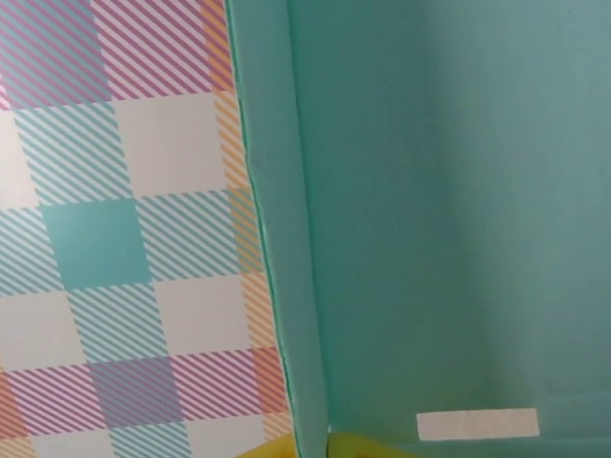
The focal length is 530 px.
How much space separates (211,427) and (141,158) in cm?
31.1

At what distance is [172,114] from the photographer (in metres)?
0.48

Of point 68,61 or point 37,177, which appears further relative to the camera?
point 37,177

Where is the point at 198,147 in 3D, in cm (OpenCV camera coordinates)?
(-9.6, -7.3, 48.6)

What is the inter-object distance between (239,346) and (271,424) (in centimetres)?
11.0

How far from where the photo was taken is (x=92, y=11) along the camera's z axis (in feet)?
1.47

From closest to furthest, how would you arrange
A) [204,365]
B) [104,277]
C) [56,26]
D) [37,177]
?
[56,26]
[37,177]
[104,277]
[204,365]

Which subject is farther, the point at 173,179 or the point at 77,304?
the point at 77,304

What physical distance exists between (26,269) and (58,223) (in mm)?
61

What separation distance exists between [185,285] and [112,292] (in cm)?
7.3

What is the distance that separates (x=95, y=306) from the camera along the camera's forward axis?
53.7 cm

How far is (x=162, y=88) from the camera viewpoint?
468 mm

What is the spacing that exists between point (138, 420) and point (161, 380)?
6.3 centimetres

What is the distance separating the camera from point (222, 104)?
47.4cm

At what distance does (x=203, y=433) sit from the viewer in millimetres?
596

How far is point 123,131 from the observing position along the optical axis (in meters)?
0.48

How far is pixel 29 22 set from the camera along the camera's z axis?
0.45 m

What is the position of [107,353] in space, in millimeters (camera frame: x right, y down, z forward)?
(-208, 131, 556)

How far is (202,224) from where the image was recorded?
512mm

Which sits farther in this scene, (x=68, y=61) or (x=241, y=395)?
(x=241, y=395)

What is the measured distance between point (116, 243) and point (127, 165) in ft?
0.26

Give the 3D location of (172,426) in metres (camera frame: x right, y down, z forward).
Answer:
(-0.151, 0.223, 0.591)

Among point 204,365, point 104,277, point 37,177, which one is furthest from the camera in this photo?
point 204,365
